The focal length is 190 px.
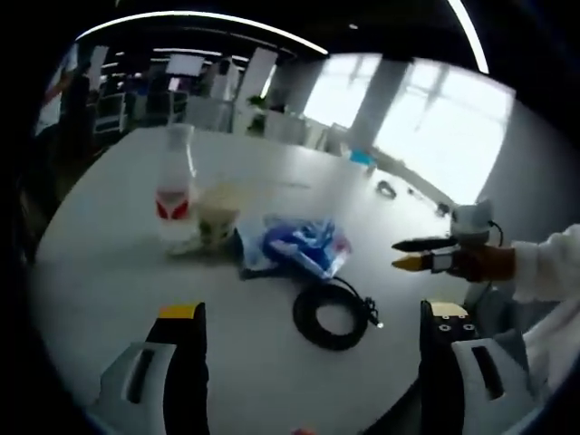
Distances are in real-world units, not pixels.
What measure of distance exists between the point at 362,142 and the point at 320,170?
2.440 meters

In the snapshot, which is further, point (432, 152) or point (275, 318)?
point (432, 152)

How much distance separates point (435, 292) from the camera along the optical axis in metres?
0.385

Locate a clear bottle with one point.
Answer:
(174, 194)

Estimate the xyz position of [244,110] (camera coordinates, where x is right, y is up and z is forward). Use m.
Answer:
(-1.045, 1.866, 2.707)

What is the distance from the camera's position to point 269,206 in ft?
1.436

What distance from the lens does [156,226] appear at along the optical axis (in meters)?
0.252

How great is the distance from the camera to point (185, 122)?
1085mm

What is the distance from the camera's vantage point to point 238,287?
0.778ft

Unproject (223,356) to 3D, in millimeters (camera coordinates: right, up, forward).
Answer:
(-89, -143, 154)

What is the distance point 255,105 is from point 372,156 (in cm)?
230.9

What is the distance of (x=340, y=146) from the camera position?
1765 mm

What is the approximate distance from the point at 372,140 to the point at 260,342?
3.121 meters

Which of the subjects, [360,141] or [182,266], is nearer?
[182,266]

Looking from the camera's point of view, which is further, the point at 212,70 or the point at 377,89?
the point at 377,89

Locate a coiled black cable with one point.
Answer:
(332, 314)

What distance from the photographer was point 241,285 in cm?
24.1

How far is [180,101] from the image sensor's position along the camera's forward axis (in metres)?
2.051

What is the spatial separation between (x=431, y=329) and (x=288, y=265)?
24.9 cm

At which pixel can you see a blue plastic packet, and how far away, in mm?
(298,247), 266 mm

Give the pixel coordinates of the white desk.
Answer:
(109, 272)

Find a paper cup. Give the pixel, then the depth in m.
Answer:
(216, 210), 0.224 m
